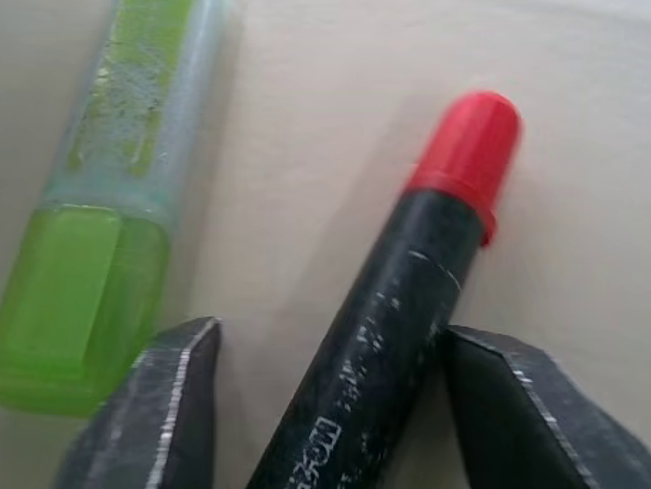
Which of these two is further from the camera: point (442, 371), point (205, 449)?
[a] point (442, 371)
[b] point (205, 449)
a
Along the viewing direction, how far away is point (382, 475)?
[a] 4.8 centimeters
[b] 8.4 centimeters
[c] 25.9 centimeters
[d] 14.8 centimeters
b
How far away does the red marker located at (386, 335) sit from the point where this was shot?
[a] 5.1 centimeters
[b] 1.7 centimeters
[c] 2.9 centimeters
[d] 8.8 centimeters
d
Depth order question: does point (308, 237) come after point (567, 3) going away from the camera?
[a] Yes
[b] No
b
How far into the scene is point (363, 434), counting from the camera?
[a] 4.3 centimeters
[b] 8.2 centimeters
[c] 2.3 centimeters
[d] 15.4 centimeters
b
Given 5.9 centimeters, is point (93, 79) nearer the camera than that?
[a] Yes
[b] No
b
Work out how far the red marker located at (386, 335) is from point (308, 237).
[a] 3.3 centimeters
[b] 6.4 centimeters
a
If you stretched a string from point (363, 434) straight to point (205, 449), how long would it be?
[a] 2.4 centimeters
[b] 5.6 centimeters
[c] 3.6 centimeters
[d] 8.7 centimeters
a
